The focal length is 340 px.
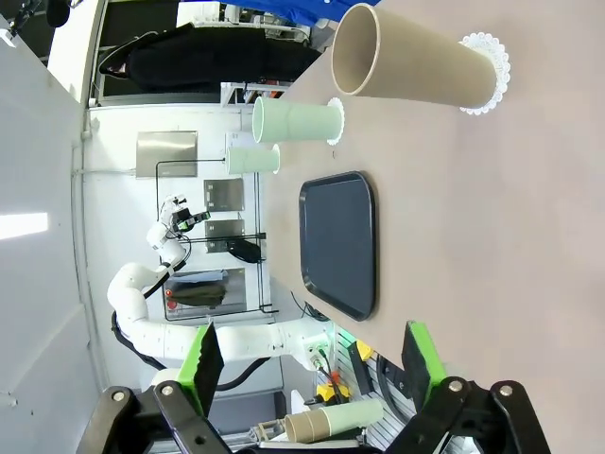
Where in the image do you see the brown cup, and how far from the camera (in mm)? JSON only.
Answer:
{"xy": [415, 61], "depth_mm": 252}

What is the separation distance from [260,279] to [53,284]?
8.628ft

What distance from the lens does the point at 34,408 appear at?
184.1cm

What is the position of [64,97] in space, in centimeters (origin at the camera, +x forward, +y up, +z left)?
(288.2, 151.1, 265.7)

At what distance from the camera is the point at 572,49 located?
0.663 ft

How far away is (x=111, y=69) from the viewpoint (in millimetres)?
2078

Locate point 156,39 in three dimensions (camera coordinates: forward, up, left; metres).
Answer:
(1.979, 1.382, 1.061)

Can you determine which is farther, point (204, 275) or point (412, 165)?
point (204, 275)

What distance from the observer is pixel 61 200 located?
120.02 inches

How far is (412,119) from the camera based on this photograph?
43.7 cm

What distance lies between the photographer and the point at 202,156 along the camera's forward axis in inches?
166.05

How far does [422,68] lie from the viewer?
0.847ft

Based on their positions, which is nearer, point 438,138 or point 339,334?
point 438,138

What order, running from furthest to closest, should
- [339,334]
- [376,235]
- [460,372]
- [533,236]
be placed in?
[339,334], [376,235], [460,372], [533,236]

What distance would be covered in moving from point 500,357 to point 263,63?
7.914 ft

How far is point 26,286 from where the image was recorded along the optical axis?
7.090 feet

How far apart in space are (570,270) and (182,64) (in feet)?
8.120

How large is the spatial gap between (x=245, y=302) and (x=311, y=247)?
3.867 meters
